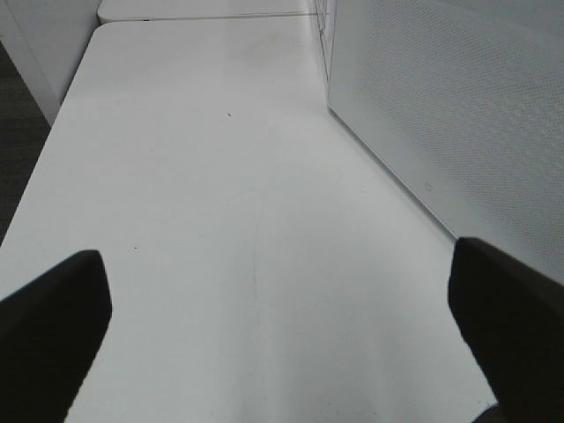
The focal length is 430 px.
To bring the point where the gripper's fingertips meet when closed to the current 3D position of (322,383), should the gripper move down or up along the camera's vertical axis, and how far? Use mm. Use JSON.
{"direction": "down", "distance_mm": 112}

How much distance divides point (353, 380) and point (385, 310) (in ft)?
0.21

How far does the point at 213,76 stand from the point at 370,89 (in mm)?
244

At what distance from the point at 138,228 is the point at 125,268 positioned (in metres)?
0.04

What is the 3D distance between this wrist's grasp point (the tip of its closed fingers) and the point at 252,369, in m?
0.24

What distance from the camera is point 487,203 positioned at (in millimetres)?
345

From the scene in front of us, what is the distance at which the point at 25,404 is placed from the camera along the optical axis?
8.2cm

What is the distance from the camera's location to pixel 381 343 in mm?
347

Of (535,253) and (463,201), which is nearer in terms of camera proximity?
(535,253)

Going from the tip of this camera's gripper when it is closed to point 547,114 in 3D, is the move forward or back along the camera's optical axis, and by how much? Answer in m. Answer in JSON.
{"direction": "forward", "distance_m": 0.149}

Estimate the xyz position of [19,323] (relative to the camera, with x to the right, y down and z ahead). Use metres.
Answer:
(-0.048, 0.024, 0.082)

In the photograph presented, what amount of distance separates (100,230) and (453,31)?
35.6cm

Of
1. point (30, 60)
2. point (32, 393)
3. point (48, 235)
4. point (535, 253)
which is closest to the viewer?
point (32, 393)

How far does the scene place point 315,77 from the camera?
583mm

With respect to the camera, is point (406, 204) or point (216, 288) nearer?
point (216, 288)

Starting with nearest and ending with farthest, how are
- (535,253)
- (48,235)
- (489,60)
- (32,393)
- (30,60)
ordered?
1. (32,393)
2. (489,60)
3. (535,253)
4. (48,235)
5. (30,60)

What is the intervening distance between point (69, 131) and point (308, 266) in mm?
341

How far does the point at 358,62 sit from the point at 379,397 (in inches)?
12.13

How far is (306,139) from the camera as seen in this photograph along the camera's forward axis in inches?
19.94

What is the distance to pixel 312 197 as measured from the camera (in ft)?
1.47

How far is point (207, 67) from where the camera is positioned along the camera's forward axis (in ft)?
2.00

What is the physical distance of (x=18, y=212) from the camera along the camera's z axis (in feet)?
1.47

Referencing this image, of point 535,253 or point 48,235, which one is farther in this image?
point 48,235

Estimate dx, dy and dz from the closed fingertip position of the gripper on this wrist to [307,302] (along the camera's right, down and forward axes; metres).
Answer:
(0.024, 0.063, 0.251)

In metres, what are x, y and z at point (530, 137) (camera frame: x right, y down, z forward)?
(0.163, -0.036, 0.287)

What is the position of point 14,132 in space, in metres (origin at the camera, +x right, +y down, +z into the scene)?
(-0.913, -0.205, 1.510)

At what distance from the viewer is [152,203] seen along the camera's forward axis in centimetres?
45.1
